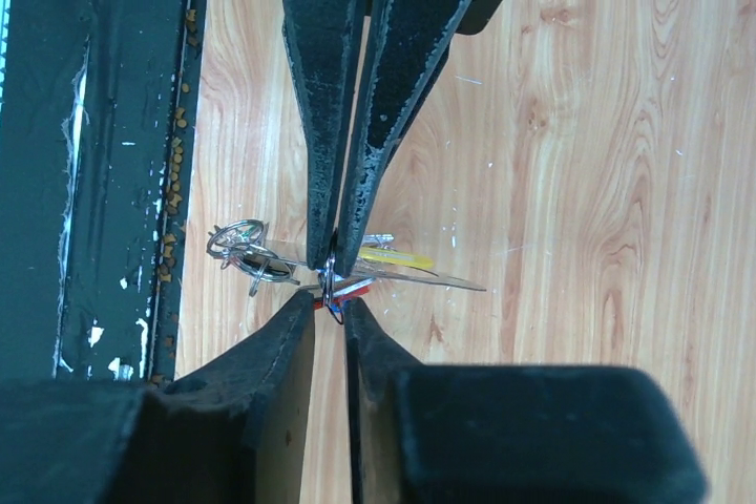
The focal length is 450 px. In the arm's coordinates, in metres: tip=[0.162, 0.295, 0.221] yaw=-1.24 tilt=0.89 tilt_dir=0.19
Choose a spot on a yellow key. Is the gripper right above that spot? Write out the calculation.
Yellow key: pixel (374, 254)
Spot straight below the gripper: (297, 271)
Offset right in the picture ≈ 0.061 m
Offset up in the picture ≈ 0.013 m
Picture right, in the arm's axes = (cos(yaw), sin(yaw)) = (cos(-1.24), sin(-1.24)) = (0.325, -0.946)
Picture up, in the arm's axes = (-sin(yaw), cos(yaw)) = (0.946, 0.325)
Move = offset right × picture right + offset up × picture up = 0.061 × (0.325, -0.946) + 0.013 × (0.946, 0.325) = (0.032, -0.053) m
New position = tip + move = (0.162, 0.295) + (0.032, -0.053) = (0.194, 0.242) m
Length of the move = √(0.032² + (-0.053)²) = 0.062 m
Lined up (within 0.02 m)? 0.062 ≥ 0.02, so no
